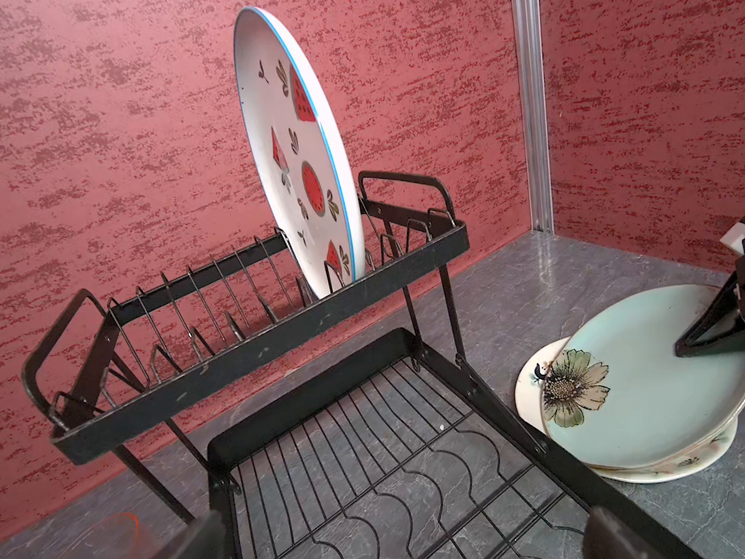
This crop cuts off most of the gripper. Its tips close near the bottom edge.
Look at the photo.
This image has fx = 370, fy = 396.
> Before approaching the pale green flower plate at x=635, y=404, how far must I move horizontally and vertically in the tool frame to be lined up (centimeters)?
Right by 22.4 centimeters, down by 13.2 centimeters.
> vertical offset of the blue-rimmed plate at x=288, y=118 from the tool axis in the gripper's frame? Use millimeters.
Up by 93 millimeters.
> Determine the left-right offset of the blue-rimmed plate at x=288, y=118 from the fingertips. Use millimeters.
Left by 80 millimeters.
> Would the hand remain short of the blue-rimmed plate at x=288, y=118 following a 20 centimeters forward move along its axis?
Yes.
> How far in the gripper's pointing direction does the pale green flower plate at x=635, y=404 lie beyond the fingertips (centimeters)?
21.3 centimeters.
